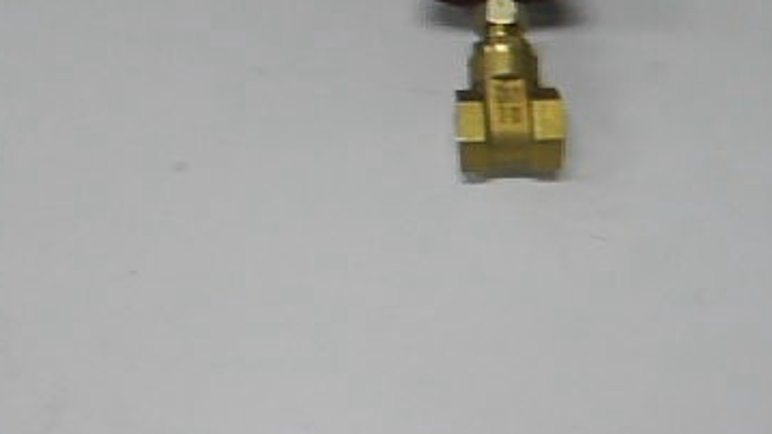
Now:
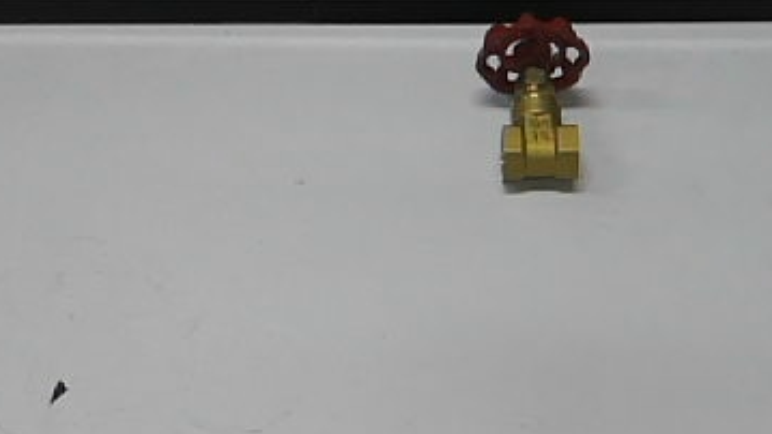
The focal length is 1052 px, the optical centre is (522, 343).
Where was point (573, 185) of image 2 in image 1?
[555, 175]
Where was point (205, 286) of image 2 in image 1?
[65, 347]
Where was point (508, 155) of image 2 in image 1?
[467, 143]
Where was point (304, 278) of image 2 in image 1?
[197, 331]
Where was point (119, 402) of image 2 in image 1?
out of view
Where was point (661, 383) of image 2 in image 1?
out of view
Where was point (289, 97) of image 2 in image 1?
[163, 12]
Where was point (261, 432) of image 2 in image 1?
out of view
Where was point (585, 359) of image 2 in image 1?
out of view
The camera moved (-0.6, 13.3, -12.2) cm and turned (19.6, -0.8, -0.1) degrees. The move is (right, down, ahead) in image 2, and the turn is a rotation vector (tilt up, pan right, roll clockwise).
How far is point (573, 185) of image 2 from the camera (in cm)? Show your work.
Same point in image 1: (555, 175)
Lens distortion: small
Corrected for the turn = (555, 175) rotated by (-19.6, 0.8, 0.1) degrees = (570, 539)
Parallax in y = 539 - 185 = 354 px
Pixels from centre = 539 - 343 = 196 px
Depth = (focal length × move down - pixels from centre × move ahead) / parallax = (1052 × 13.3 - 196 × (-12.2)) / 354 = (13991.6 - (-2391.2)) / 354 = 16382.8 / 354 = 46.3 cm
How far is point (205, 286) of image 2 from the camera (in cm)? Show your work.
Same point in image 1: (65, 347)
Lens distortion: small
Corrected for the turn = (65, 347) rotated by (-19.6, 0.8, 0.1) degrees = (54, 720)
Parallax in y = 720 - 286 = 434 px
Pixels from centre = 720 - 343 = 377 px
Depth = (focal length × move down - pixels from centre × move ahead) / parallax = (1052 × 13.3 - 377 × (-12.2)) / 434 = (13991.6 - (-4599.4)) / 434 = 18591 / 434 = 42.8 cm
